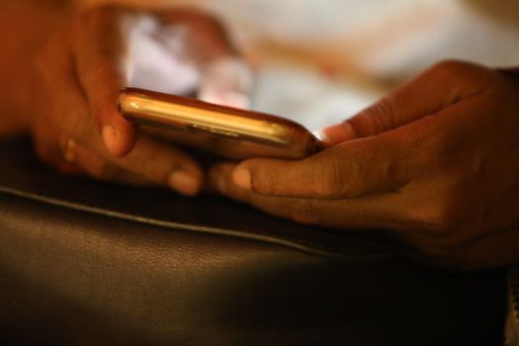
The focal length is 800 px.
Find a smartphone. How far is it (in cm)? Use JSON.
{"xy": [217, 126], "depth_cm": 28.3}
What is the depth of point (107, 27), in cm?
37.7
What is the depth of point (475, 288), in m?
0.33
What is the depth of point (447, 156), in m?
0.31
